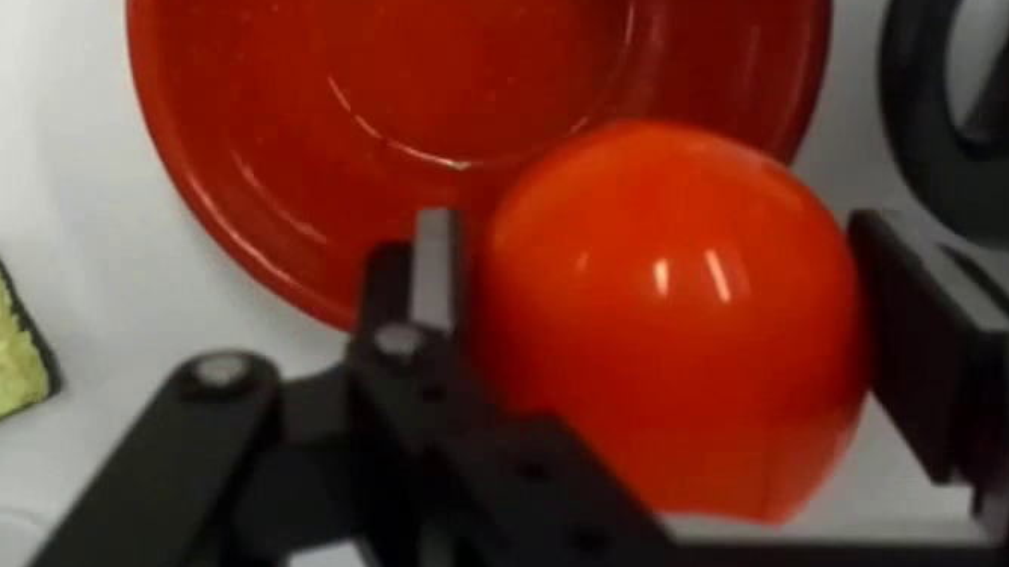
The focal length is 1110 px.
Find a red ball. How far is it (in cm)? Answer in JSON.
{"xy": [665, 268], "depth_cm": 14.0}
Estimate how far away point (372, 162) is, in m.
0.31
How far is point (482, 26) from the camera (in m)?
0.31
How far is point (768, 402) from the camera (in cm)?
13.9
